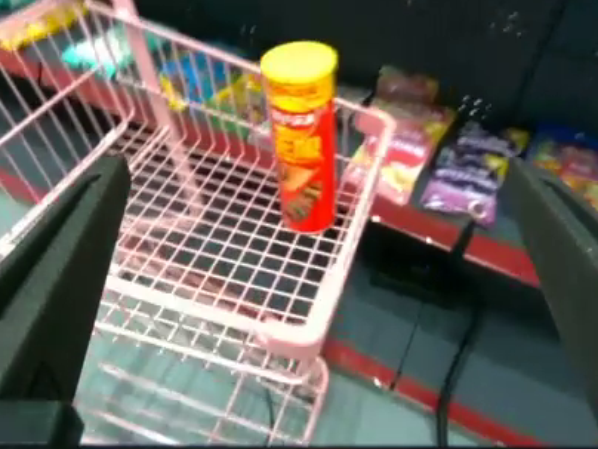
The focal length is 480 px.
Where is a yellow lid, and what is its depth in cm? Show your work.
Location: (299, 62)
Edges: (261, 62), (336, 62)
Span in pixels = 336 - 261 = 75 px
Physical span: about 7.0 cm
Depth = focal length * physical span / span in pixels = 480 * 7.0 / 75 = 44.8 cm
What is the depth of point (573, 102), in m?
0.821
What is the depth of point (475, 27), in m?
0.812
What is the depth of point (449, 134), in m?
0.868
